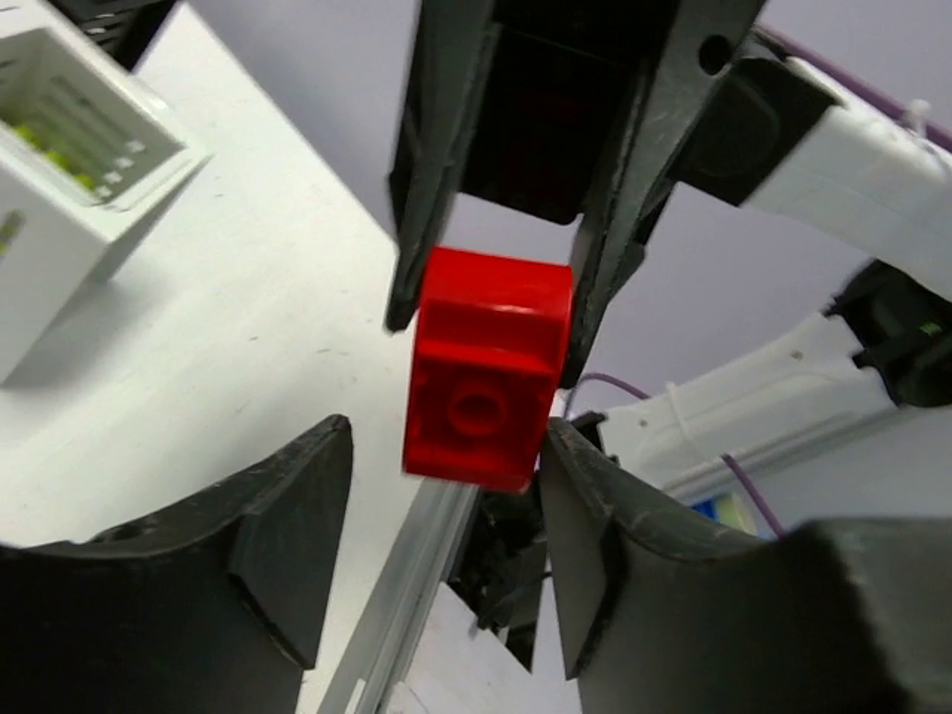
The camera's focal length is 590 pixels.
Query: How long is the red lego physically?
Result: Roughly 5.6 centimeters at its longest.
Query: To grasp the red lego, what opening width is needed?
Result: 3.1 centimeters, roughly.
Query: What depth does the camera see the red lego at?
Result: I'd say 12.3 centimeters.
